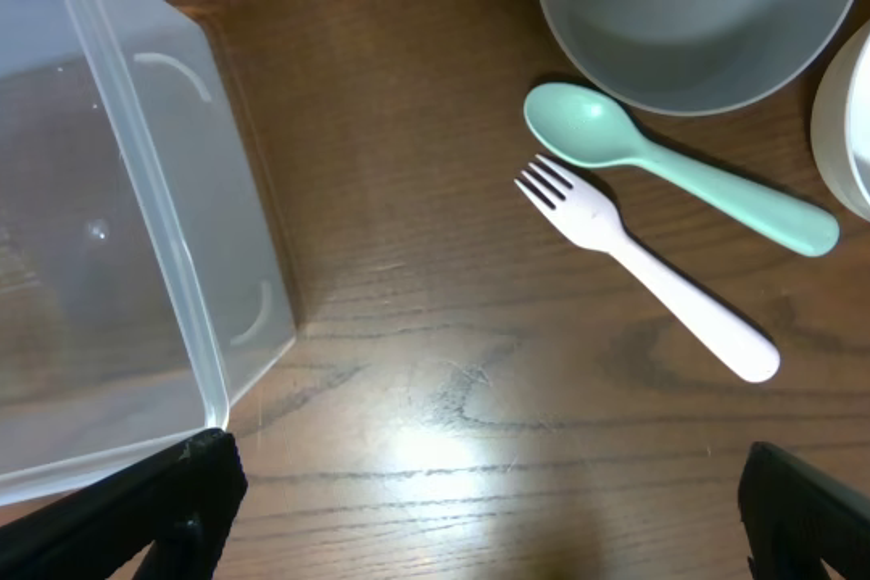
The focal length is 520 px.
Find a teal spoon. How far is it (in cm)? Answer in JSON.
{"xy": [579, 121], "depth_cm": 23.6}
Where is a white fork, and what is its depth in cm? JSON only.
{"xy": [579, 210], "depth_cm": 24.6}
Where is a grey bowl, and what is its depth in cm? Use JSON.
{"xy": [690, 57], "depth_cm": 23.6}
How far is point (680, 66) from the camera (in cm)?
23.6
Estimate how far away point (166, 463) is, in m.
0.077
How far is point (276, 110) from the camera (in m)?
0.249
